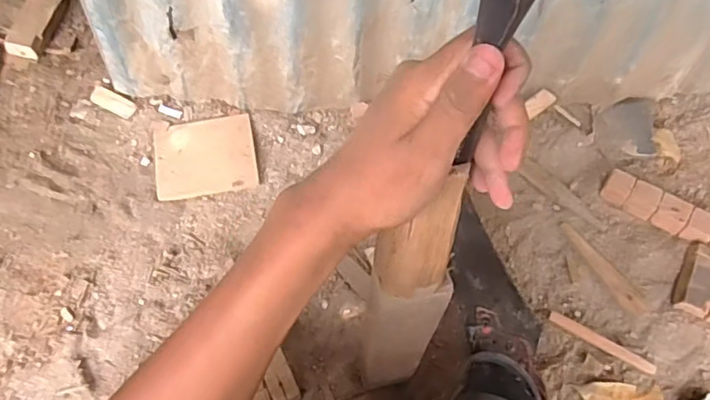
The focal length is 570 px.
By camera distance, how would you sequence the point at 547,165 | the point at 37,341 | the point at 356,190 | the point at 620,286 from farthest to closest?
the point at 547,165, the point at 620,286, the point at 37,341, the point at 356,190

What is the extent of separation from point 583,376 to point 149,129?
67.1 centimetres

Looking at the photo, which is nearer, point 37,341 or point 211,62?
point 37,341

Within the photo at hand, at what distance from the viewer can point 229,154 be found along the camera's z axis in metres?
0.817

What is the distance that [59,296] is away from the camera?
28.02 inches

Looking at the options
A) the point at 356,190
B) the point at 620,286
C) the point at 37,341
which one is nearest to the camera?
the point at 356,190

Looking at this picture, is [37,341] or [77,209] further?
[77,209]

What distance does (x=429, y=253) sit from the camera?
37.6 cm

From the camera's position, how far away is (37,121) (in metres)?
0.844

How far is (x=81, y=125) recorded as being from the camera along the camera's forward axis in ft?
2.754

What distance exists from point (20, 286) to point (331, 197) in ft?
1.981

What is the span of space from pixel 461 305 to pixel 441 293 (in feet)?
0.984

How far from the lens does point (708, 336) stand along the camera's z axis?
2.418ft

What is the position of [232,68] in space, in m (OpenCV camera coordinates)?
(-0.166, -0.178, 0.778)

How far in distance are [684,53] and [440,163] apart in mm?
736

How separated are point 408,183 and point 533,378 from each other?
49.8 centimetres

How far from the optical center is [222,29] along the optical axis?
2.393 ft

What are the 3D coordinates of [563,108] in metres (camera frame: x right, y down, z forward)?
(0.321, -0.140, 0.885)

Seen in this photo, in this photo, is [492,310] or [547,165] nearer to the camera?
[492,310]

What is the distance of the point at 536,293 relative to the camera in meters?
0.760

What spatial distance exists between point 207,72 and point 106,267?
0.294m

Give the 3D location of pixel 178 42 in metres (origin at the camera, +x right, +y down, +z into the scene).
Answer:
(-0.230, -0.206, 0.751)

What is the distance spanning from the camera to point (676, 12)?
74.5 centimetres
